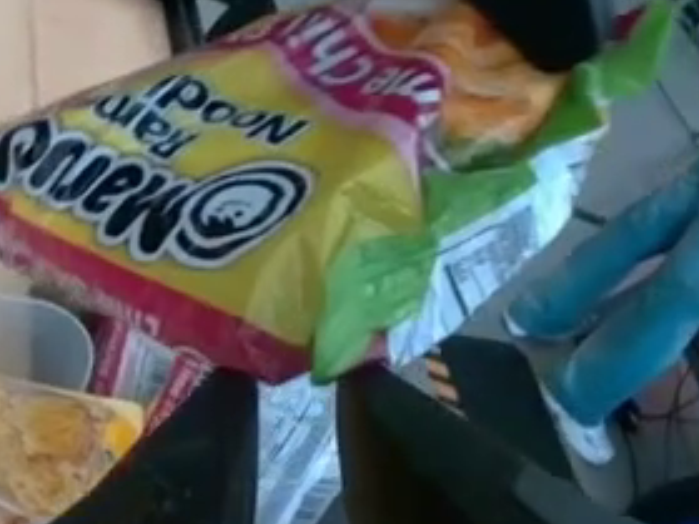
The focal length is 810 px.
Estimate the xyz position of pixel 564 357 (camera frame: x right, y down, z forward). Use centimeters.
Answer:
(62.7, 28.4, 256.5)

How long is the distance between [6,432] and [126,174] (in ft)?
0.545

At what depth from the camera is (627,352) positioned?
2.332 meters

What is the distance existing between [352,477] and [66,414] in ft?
0.686

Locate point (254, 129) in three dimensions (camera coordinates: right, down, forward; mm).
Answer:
(-15, -20, 123)

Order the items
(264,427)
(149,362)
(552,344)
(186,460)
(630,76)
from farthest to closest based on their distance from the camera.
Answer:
(552,344), (149,362), (264,427), (630,76), (186,460)

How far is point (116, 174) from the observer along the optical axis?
0.397ft

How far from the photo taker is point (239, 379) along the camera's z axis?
0.314 ft

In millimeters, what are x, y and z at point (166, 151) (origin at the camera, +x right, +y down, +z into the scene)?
(-28, -17, 123)

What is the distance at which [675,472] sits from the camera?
2579 mm

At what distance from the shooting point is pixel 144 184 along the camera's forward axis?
0.119 metres

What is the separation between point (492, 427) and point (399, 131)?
7.112ft

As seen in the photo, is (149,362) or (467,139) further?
(149,362)

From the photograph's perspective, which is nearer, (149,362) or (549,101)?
(549,101)

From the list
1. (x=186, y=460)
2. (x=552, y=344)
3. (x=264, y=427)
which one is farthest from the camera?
(x=552, y=344)

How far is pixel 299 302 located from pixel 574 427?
98.39 inches

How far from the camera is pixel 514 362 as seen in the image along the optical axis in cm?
246.7

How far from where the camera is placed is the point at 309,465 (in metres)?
0.345

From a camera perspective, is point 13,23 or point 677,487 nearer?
point 13,23

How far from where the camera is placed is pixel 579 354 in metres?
2.446

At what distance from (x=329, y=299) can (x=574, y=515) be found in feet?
0.154

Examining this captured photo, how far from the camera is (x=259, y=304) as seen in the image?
10.7cm
